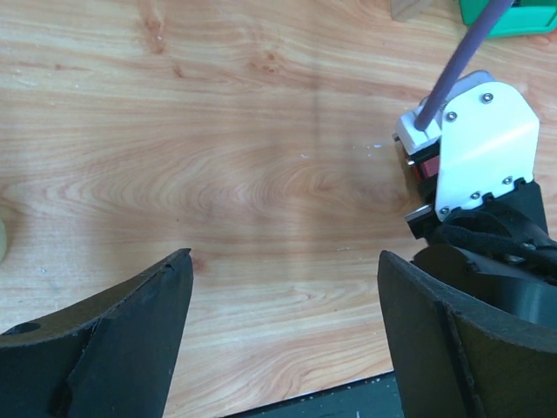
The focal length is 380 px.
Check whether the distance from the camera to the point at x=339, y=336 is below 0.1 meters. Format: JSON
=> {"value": false}
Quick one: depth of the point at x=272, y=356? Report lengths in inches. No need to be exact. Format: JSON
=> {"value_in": 12}
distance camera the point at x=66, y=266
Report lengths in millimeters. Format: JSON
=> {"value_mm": 242}
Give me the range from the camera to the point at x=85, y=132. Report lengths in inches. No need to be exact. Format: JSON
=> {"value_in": 10}
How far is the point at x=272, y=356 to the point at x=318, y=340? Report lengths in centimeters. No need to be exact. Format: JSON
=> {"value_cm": 4}
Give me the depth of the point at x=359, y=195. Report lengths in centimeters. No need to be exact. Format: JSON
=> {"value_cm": 34}
